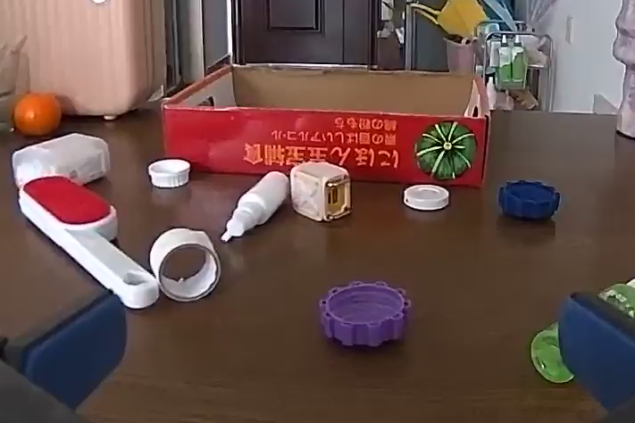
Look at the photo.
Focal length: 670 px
Operator: To pass between the purple cap at (359, 314) and the tape roll without going around either, which side of the tape roll should the fingers skim past, right or left?
Robot: right
Operator: A caption banner slides in from one edge of the photo. From which edge, bottom or top, must it come to cover the tape roll before the white dropper bottle at (264, 197)?
Robot: bottom
Operator: Suppose the tape roll was accidentally set down in the purple cap at (359, 314)'s spot. To return it, should it go right or left in this view?
Robot: left
Operator: In a y-up frame laid over the photo, is the y component of the offset vector from the tape roll toward the beige cube at (320, 186) negative or positive?
Robot: positive
Operator: Should a person facing the camera turn left to look at the blue cap at (522, 197)?
Robot: yes
Operator: Scanning the photo from top to bottom, which of the purple cap at (359, 314) or the white dropper bottle at (264, 197) would you reach last?
Robot: the purple cap
